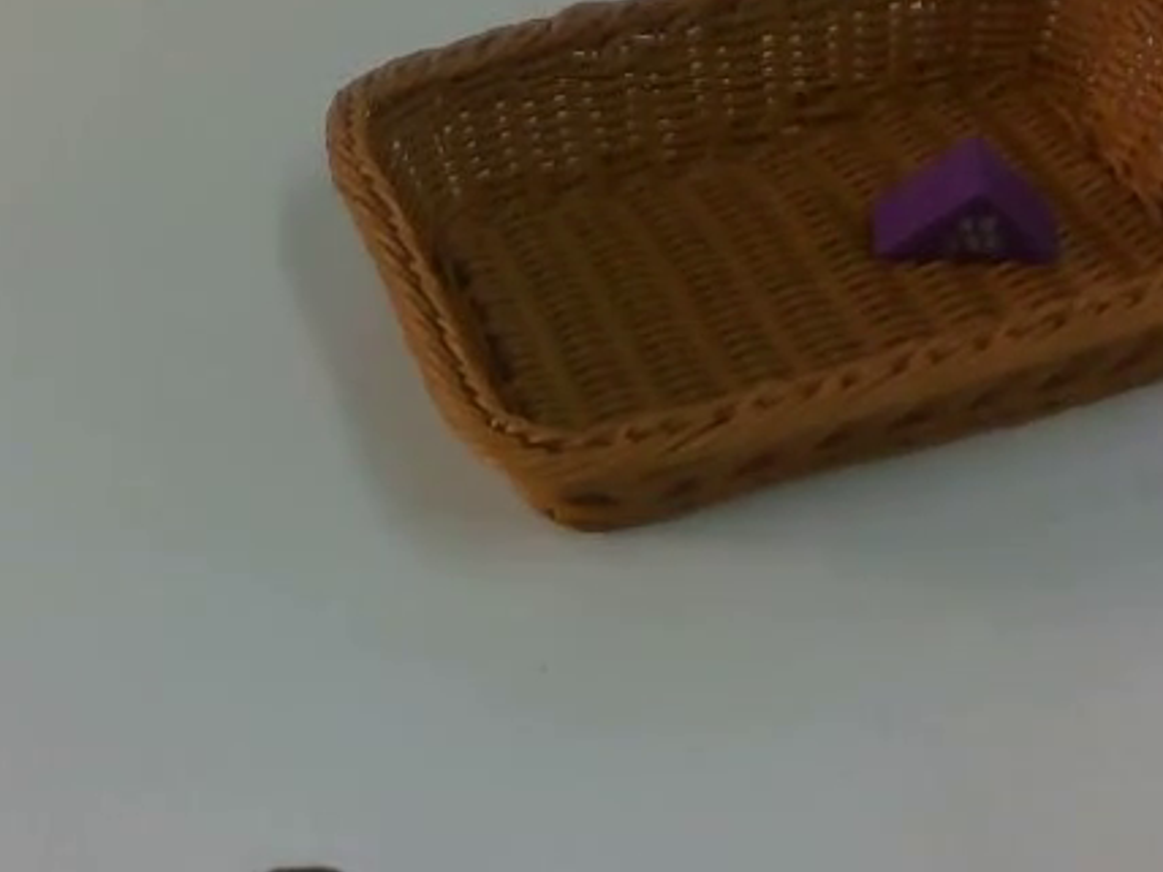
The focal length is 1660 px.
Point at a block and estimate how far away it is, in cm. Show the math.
Position in the image: (965, 205)
Edges: (964, 259), (969, 140)
Span in the image = sqrt((969 - 964)**2 + (259 - 140)**2) = 119 px
Real span ~ 4.0 cm
Distance = focal length * real span / span in the image = 1660 * 4.0 / 119 = 55.8 cm
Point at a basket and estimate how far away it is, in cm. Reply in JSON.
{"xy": [449, 378], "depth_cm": 49.1}
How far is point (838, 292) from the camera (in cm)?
57.7
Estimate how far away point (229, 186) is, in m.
0.658
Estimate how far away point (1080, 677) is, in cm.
47.8
